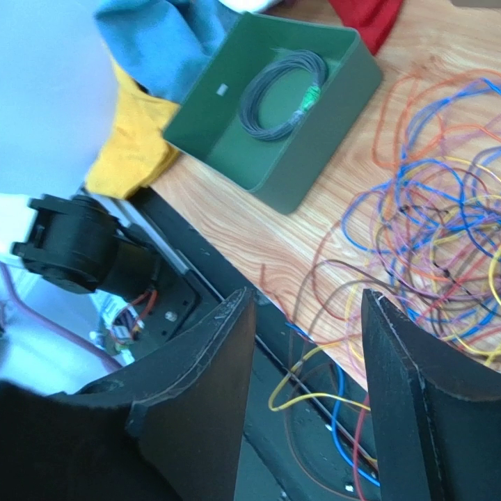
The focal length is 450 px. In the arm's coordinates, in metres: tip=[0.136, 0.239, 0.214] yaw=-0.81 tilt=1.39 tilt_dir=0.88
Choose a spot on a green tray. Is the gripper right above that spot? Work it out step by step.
Green tray: at (274, 169)
Spot straight below the gripper: (471, 391)
Gap right in the image ~ -0.129 m
Gap up in the image ~ 0.198 m
Image right, in the arm's axes = (cos(yaw), sin(yaw)) = (cos(-0.81), sin(-0.81)) = (0.689, -0.724)
Image up, in the arm's axes = (-sin(yaw), cos(yaw)) = (0.724, 0.689)
Move = gap right * image right + gap up * image up = -0.129 * (0.689, -0.724) + 0.198 * (0.724, 0.689) = (0.054, 0.230) m
New position = tip + move = (0.136, 0.239) + (0.054, 0.230) = (0.190, 0.469) m
Length of the move = sqrt(0.054**2 + 0.230**2) = 0.236 m
Lined up (within 0.02 m)? 0.236 >= 0.02, so no
